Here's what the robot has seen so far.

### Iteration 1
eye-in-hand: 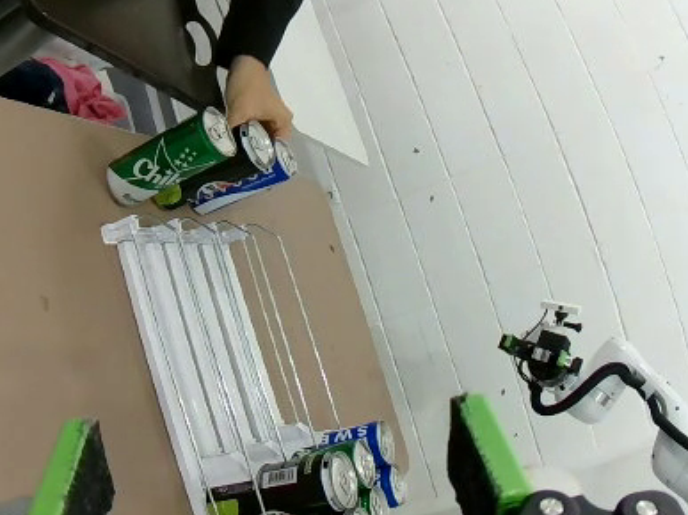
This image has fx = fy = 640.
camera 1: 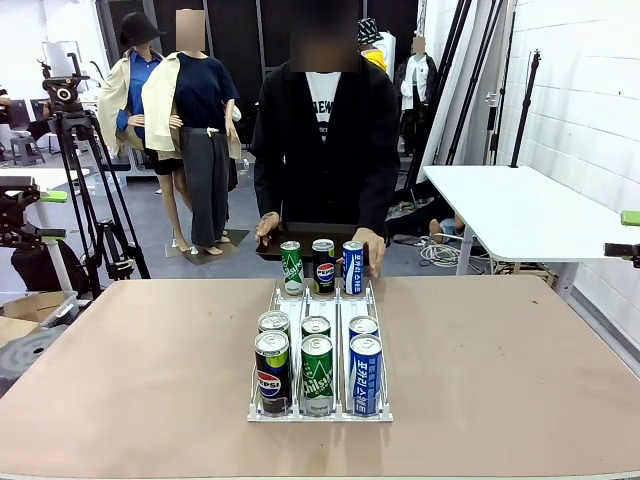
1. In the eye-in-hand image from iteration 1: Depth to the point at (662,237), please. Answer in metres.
1.92 meters
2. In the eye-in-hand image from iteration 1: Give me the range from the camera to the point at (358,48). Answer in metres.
2.23 meters

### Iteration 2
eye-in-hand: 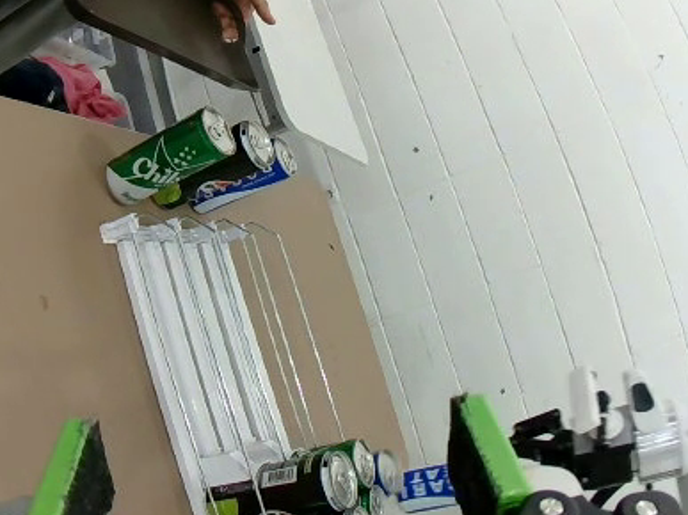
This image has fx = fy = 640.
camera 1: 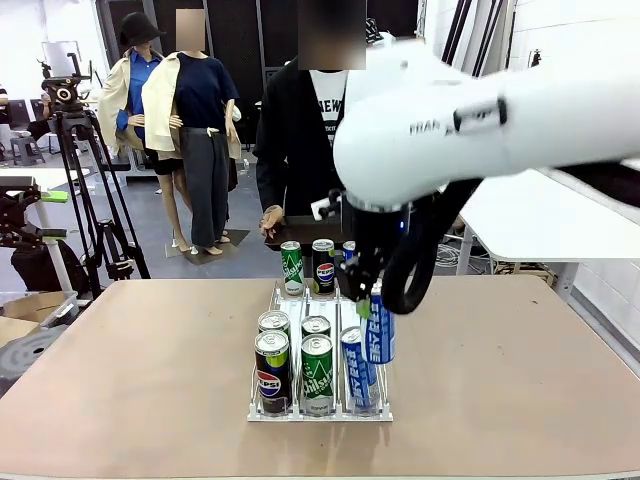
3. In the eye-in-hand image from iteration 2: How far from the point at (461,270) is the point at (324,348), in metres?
1.20 meters
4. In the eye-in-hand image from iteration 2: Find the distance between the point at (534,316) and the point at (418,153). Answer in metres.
0.67 meters

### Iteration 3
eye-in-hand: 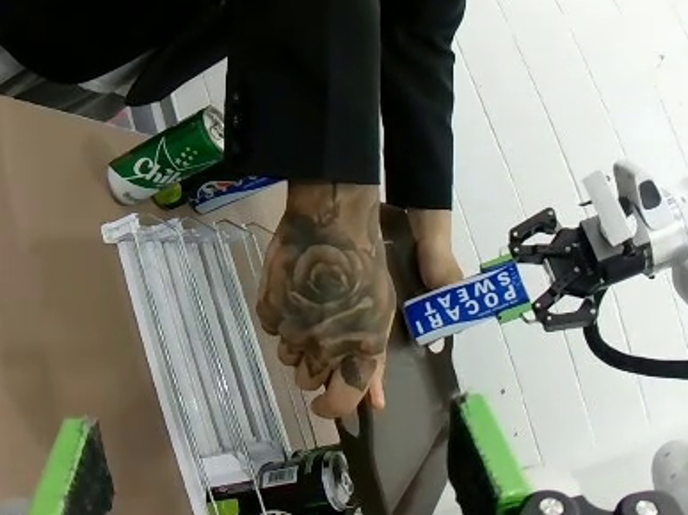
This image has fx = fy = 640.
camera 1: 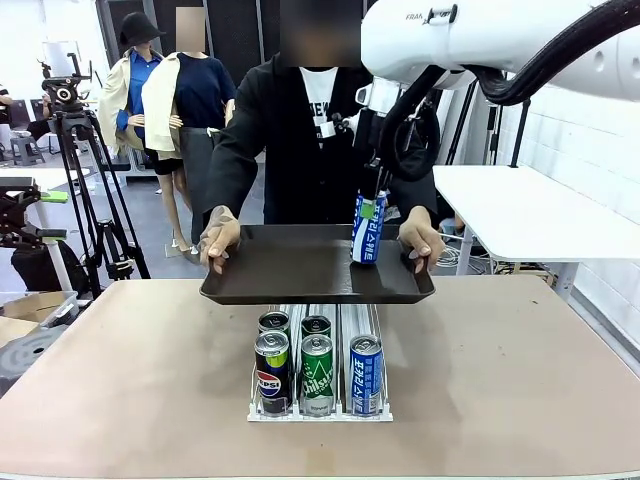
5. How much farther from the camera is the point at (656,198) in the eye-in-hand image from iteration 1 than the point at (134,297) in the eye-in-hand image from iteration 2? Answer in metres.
1.34 meters
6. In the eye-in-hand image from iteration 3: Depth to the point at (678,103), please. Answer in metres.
1.91 meters
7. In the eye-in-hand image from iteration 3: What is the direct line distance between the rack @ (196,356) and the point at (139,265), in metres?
0.11 meters
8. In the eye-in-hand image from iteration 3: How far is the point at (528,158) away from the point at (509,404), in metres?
0.81 meters
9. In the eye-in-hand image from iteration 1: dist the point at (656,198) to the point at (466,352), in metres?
0.81 meters
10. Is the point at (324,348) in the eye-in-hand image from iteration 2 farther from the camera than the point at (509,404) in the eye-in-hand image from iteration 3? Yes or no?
No
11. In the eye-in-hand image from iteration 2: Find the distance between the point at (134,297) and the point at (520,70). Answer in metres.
1.80 meters
